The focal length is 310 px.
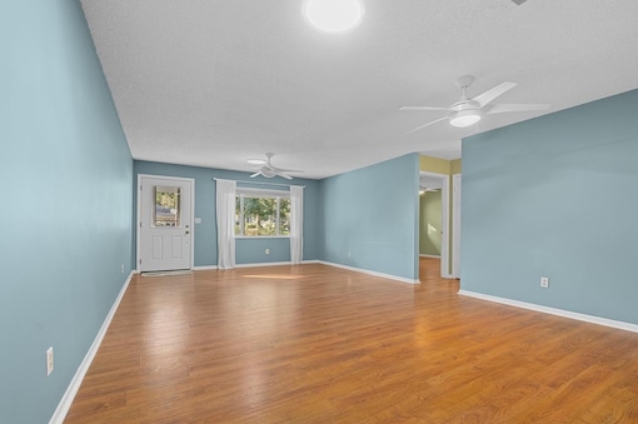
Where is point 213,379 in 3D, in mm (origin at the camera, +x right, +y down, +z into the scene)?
(-682, 1100, 2016)

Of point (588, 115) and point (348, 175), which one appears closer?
point (588, 115)

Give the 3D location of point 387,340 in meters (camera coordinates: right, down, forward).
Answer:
(0.61, 1.15, 2.68)

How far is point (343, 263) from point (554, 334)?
16.8 ft

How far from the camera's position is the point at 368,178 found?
22.5 feet

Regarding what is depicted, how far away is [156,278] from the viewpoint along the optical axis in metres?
6.08

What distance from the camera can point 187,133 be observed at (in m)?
4.71

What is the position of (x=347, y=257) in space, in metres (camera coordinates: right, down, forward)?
(0.71, 1.12, 7.46)

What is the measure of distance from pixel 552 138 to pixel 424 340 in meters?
2.86

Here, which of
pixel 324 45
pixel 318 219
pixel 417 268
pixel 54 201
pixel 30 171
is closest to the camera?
pixel 30 171

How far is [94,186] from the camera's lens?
256 cm

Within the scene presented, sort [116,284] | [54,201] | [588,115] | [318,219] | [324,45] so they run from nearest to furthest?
[54,201] → [324,45] → [588,115] → [116,284] → [318,219]

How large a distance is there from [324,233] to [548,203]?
557 cm

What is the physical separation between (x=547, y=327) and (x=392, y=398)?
2260 mm

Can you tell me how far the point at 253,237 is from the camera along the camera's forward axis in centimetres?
791

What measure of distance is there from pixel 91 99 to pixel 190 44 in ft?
2.75

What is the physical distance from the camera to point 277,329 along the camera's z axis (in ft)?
9.85

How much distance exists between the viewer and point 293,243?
8.22 metres

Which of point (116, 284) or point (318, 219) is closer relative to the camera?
point (116, 284)

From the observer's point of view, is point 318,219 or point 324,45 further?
point 318,219

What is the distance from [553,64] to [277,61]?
2299 mm

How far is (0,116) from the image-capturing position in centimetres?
105

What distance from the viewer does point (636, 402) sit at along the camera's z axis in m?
1.66
